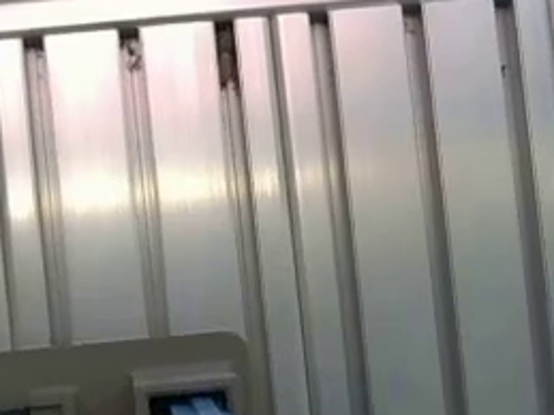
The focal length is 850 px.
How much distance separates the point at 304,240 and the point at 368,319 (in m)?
0.04

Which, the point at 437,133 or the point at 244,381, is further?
the point at 437,133

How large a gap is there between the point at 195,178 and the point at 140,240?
0.04 metres

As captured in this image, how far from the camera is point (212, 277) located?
0.35m

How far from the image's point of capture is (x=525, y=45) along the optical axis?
0.38m

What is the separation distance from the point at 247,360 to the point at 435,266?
0.09 metres

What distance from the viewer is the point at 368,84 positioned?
1.217 ft

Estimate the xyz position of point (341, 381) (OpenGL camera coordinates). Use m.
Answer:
(0.026, -0.073, -0.355)

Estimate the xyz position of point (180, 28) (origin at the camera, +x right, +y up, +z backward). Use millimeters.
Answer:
(-41, 74, -360)

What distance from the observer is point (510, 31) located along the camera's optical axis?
0.39m

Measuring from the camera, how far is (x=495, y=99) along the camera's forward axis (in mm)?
379

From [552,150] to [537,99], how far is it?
0.90 inches

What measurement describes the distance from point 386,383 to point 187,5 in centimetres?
17.8

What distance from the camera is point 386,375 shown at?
358 millimetres

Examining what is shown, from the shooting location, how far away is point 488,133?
0.38 meters

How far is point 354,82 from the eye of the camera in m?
0.37

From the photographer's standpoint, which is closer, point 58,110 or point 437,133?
point 58,110

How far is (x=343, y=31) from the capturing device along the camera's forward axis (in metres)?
0.37

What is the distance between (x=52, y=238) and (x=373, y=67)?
0.15 meters

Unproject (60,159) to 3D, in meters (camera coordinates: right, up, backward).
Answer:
(-0.089, 0.020, -0.345)

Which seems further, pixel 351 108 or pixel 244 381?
pixel 351 108
